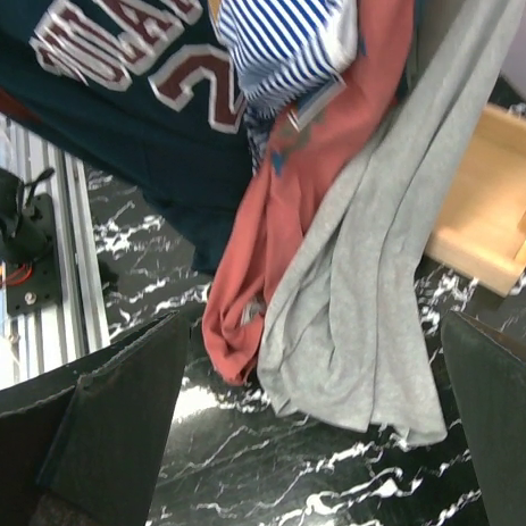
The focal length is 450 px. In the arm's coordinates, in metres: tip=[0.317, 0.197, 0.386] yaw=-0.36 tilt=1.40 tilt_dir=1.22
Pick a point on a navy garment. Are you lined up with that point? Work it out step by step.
Navy garment: pixel (105, 106)
Where the gripper would land if lowered vertically: (338, 459)
Gap right in the image ≈ -0.174 m
Gap up in the image ≈ 0.229 m
Image right, in the arm's axes = (cos(yaw), sin(yaw)) = (cos(-0.36), sin(-0.36)) = (0.936, -0.352)
Image up, in the arm's axes = (-sin(yaw), cos(yaw)) = (0.352, 0.936)
Move = gap right · image right + gap up · image up = -0.174 · (0.936, -0.352) + 0.229 · (0.352, 0.936) = (-0.082, 0.276) m
Target = tip + move = (0.317, 0.197) + (-0.082, 0.276) = (0.235, 0.473) m
Distance to move = √((-0.082)² + 0.276²) = 0.288 m
Lined up (within 0.02 m)? 0.288 ≥ 0.02, so no
